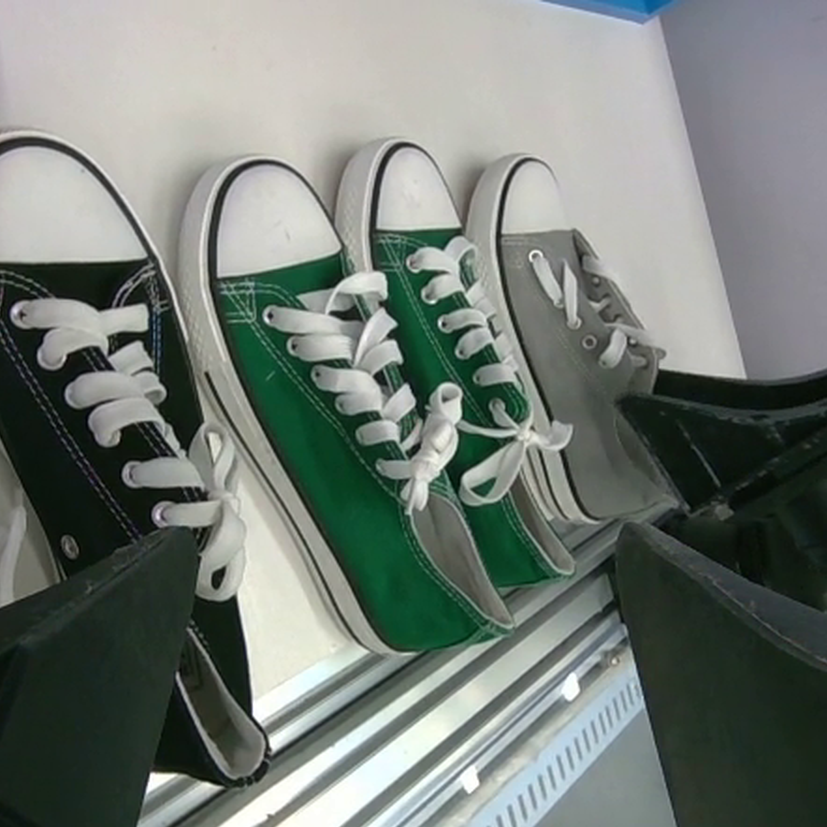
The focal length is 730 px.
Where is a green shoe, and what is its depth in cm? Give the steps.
Location: (395, 216)
Opposite edges: (372, 144), (562, 576)
Span in pixels = sqrt((562 - 372)^2 + (576 - 144)^2) = 472 px
True span: about 25.0 cm
Distance from the camera = focal length * true span / span in pixels = 730 * 25.0 / 472 = 38.7 cm
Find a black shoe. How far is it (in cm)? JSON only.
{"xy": [62, 335], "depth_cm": 24.6}
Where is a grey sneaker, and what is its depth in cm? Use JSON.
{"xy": [586, 350], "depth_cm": 46.7}
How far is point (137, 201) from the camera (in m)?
0.328
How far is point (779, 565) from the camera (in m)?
0.502
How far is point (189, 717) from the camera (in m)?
0.248
